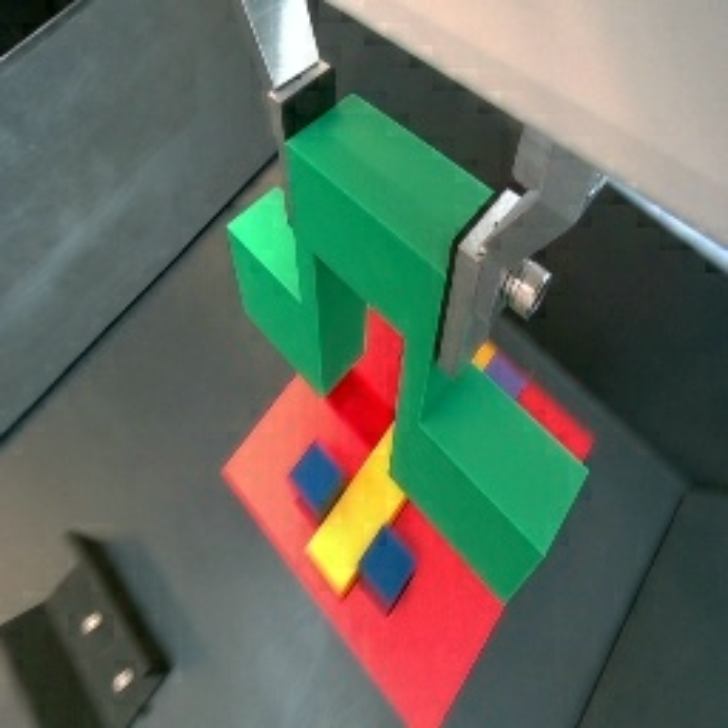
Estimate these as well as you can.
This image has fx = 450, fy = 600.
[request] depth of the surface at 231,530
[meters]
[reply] 0.425 m.
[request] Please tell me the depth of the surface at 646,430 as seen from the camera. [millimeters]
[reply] 421 mm.
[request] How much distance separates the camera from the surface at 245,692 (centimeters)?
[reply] 37.9 cm.
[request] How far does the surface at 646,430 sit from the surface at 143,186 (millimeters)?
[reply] 567 mm.
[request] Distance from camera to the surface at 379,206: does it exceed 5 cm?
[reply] Yes.
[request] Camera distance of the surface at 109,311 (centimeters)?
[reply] 50.0 cm.
